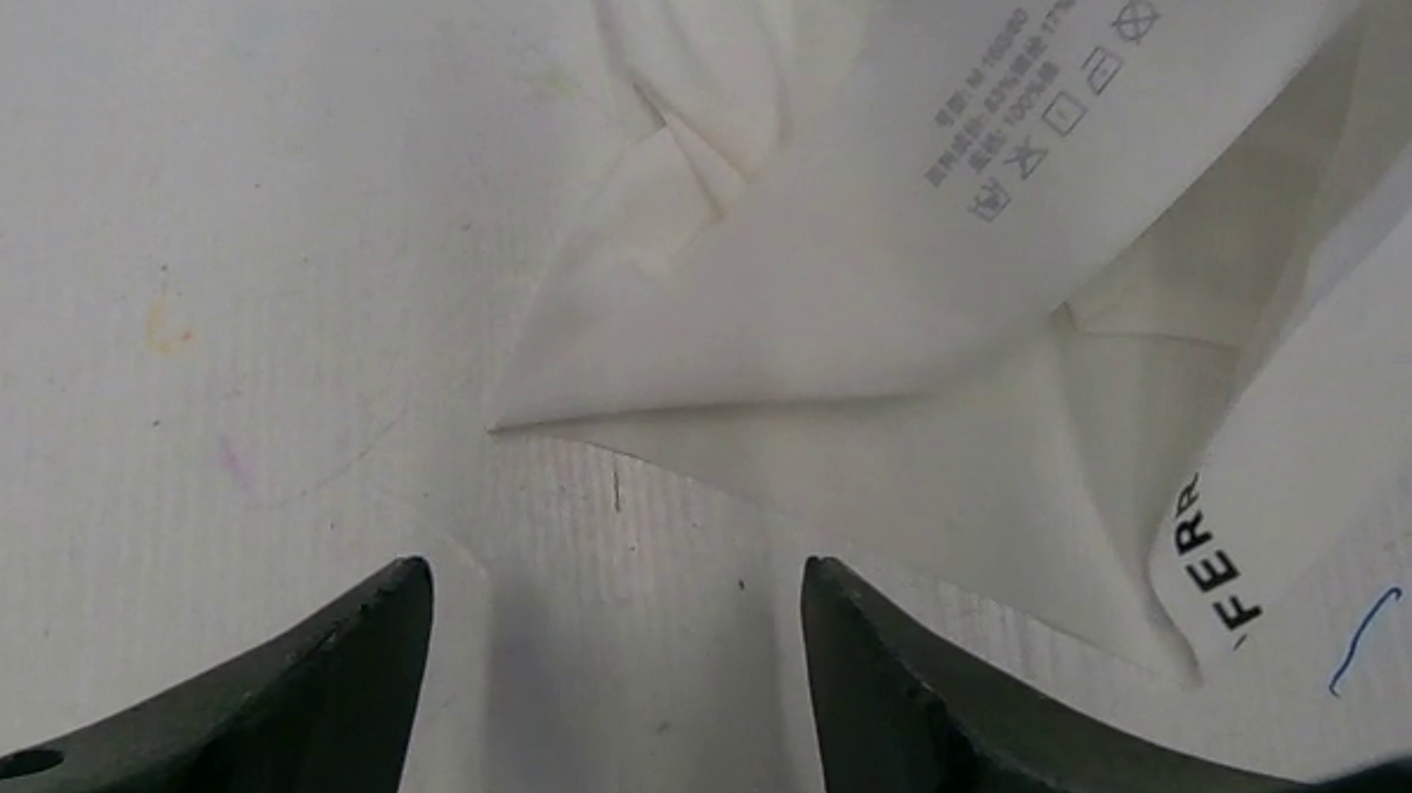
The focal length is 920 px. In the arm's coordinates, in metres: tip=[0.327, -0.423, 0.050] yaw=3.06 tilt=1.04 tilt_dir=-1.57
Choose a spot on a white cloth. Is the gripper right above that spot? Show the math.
White cloth: pixel (806, 239)
Spot straight below the gripper: (647, 580)
Error right in the image ≈ 0.032 m
Error up in the image ≈ 0.064 m
Image right, in the arm's axes = (cos(yaw), sin(yaw)) = (cos(3.06), sin(3.06)) = (-0.997, 0.082)
Image up, in the arm's axes = (-sin(yaw), cos(yaw)) = (-0.082, -0.997)
Move = error right · image right + error up · image up = 0.032 · (-0.997, 0.082) + 0.064 · (-0.082, -0.997) = (-0.037, -0.061) m
New position = tip + move = (0.327, -0.423) + (-0.037, -0.061) = (0.290, -0.484) m
Length of the move = √((-0.037)² + (-0.061)²) = 0.071 m
Lined up (within 0.02 m)? 0.071 ≥ 0.02, so no
